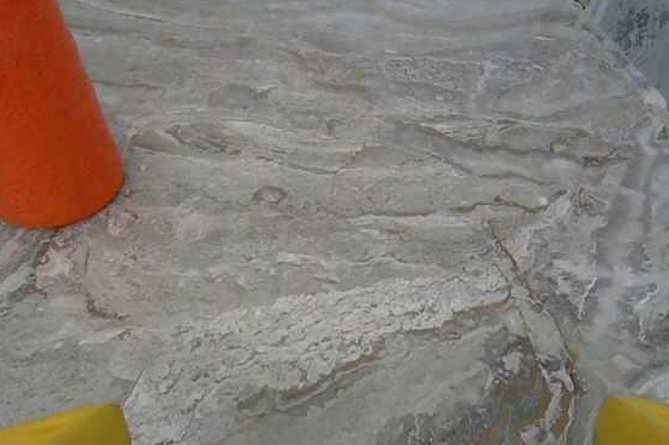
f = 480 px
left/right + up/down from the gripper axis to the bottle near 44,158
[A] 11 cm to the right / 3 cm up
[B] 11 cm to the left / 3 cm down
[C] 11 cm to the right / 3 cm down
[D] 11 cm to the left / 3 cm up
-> [D] 11 cm to the left / 3 cm up
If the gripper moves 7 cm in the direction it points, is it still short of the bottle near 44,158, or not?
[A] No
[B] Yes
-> [B] Yes
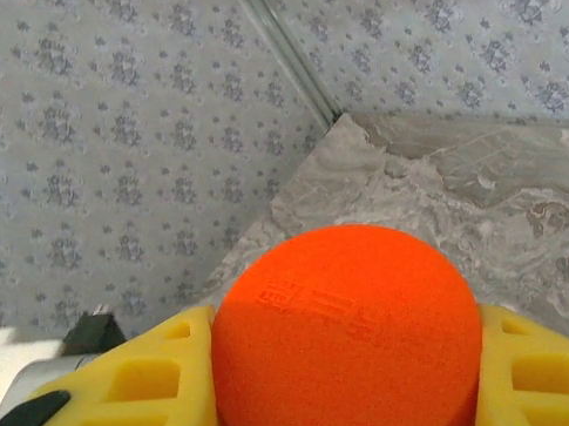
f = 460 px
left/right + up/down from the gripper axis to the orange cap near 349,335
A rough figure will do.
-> 0 cm to the right / 1 cm up.
